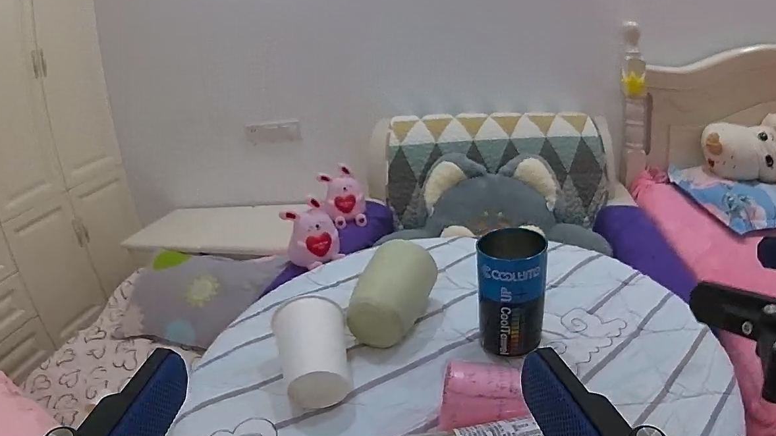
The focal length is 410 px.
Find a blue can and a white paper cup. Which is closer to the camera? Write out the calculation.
Blue can: pixel (512, 266), depth ≈ 31.5 cm
White paper cup: pixel (307, 325), depth ≈ 35.2 cm
Comparison: 31.5 < 35.2
Answer: blue can
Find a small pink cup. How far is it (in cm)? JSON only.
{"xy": [479, 394], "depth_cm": 25.2}
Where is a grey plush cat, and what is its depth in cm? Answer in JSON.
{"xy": [468, 201], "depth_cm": 102.1}
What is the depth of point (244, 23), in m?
1.365
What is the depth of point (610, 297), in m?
0.398
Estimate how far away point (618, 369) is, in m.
0.300
